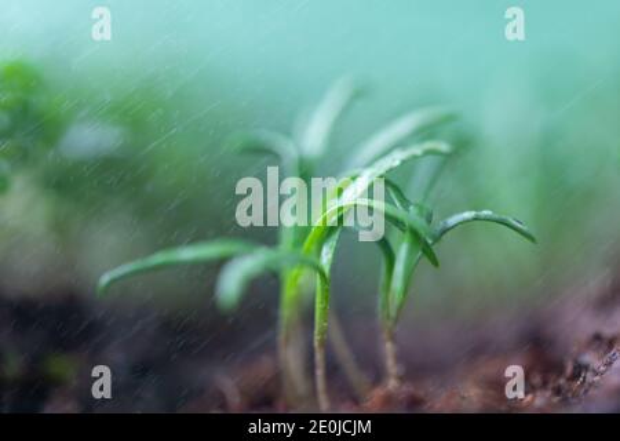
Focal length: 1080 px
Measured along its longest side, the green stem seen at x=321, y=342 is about 0.02 metres.
